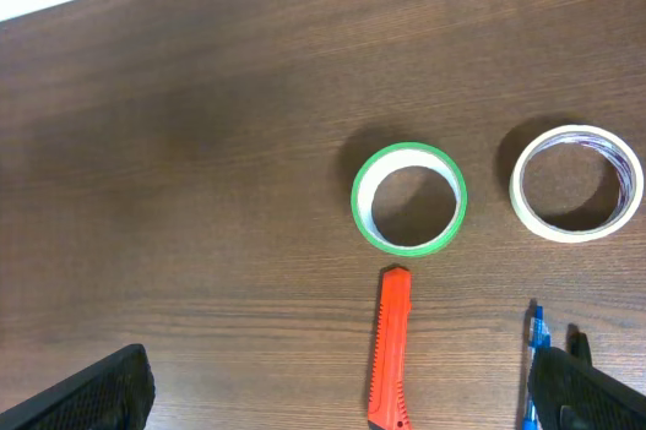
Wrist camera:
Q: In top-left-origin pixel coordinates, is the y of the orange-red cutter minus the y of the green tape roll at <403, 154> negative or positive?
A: positive
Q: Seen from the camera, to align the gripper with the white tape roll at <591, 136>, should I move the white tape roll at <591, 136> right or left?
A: left
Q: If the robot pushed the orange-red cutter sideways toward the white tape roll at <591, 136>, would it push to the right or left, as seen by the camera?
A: right
